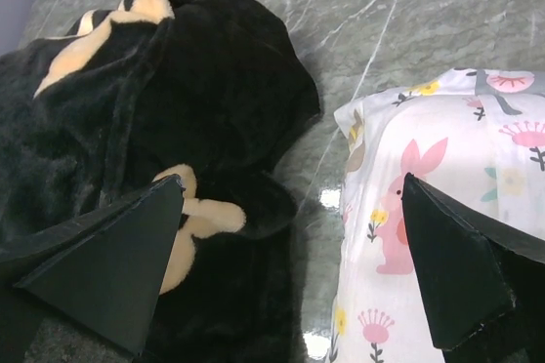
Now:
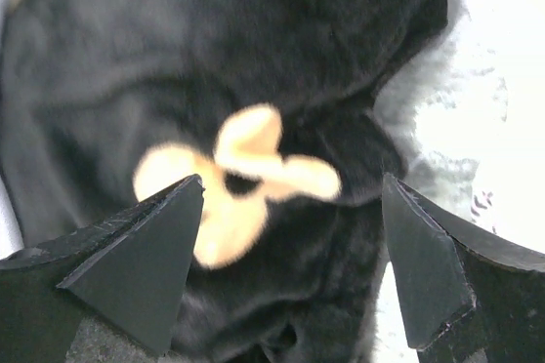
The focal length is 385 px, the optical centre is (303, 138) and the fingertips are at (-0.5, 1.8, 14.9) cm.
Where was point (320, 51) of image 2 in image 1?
[219, 131]
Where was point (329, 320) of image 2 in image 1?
[264, 347]
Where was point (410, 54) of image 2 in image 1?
[295, 134]
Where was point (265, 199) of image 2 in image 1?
[191, 235]
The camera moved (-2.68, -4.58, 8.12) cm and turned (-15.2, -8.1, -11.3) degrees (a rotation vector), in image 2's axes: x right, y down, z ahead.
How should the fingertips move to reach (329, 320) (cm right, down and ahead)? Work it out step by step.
Match in image 1: (264, 347)
Lens distortion: small
With the camera's turn undone = (264, 347) rotated by (15.2, 8.1, 11.3) degrees = (293, 223)
Disparity in y = 223 - 320 = -97 px
Pixels from centre = 223 - 138 = 85 px
Depth = (focal length × move down - pixels from centre × move ahead) / disparity = (385 × (-4.58) - 85 × 8.12) / (-97) = (-1763.3 - 690.2) / (-97) = -2453.5 / (-97) = 25.3 cm
Right of the camera = (x - centre x) × depth / focal length = (329 - 303) × 25.3 / 385 = 1.7 cm
Down from the camera = (y - centre y) × depth / focal length = (320 - 138) × 25.3 / 385 = 12.0 cm
From the fingertips = (right, down, depth) - fingertips = (1.7, 12.0, 25.3) - (-0.5, 1.8, 14.9) = (2.2, 10.2, 10.4) cm
Would closing now pinch that exact spot? no
